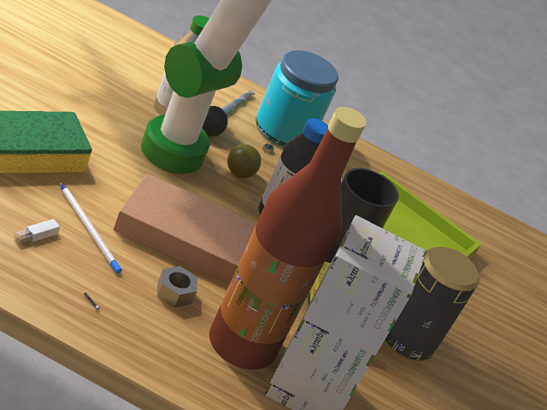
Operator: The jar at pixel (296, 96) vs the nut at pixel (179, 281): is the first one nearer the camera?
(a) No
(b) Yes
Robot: a
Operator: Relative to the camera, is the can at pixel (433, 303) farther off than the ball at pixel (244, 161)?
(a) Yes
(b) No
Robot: b
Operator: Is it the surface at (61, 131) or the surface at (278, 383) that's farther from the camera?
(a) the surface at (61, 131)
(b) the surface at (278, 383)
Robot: a
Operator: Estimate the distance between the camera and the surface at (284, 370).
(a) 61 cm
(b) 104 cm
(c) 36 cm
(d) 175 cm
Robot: b
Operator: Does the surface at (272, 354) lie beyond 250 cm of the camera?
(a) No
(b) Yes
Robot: a
